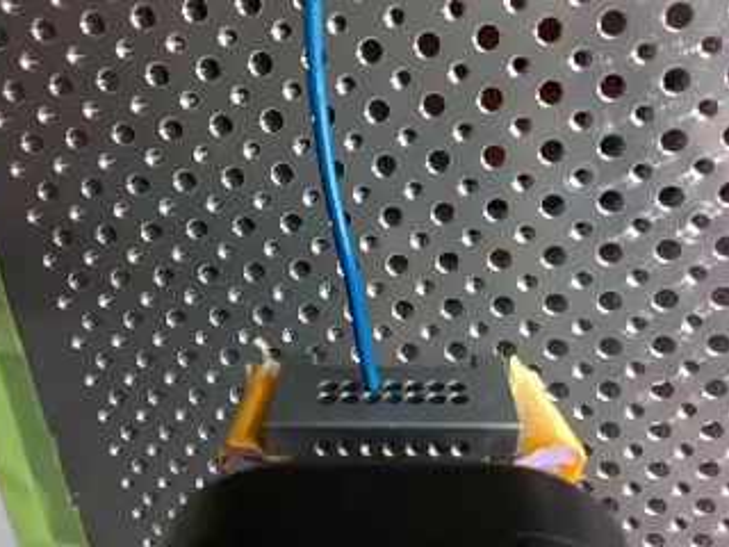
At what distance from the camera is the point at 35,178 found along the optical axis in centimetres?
28.5

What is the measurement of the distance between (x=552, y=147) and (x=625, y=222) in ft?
0.13

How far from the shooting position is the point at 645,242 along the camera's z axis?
9.84 inches

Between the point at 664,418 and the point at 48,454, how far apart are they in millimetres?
292

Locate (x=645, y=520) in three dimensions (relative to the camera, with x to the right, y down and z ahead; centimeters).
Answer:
(12.5, 11.0, 30.0)

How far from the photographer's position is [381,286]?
281 millimetres

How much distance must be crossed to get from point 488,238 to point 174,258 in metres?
0.13

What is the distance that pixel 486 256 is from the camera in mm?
263

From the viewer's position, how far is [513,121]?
0.24 meters

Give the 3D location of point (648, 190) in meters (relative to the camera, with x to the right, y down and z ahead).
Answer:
(0.101, -0.029, 0.242)

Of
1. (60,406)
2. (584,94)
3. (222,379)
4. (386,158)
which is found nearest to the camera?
(584,94)

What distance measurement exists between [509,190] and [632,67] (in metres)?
0.06

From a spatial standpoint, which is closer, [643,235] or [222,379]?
[643,235]

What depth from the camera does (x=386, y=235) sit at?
0.27 metres

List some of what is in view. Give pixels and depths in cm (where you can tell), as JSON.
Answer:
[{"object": "perforated table", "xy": [636, 229], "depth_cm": 25.1}, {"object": "connector", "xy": [392, 413]}, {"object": "blue cable", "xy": [338, 206]}]

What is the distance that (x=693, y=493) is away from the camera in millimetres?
290

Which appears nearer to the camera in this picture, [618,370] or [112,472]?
[618,370]

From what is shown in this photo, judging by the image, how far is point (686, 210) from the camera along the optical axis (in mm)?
243
